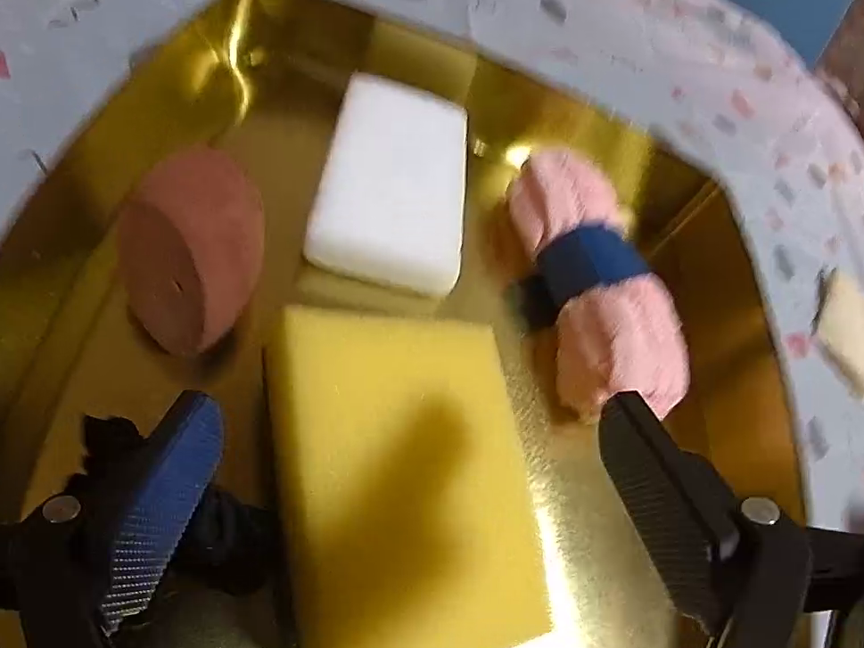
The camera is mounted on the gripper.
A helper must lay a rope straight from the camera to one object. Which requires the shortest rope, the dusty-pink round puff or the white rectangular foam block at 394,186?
the dusty-pink round puff

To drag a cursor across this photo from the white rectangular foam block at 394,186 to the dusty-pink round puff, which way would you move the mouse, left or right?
left

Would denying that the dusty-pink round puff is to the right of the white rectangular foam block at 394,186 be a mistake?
no

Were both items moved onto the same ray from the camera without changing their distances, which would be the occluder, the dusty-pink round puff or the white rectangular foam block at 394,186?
the dusty-pink round puff

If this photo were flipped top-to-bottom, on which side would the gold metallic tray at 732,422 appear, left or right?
right

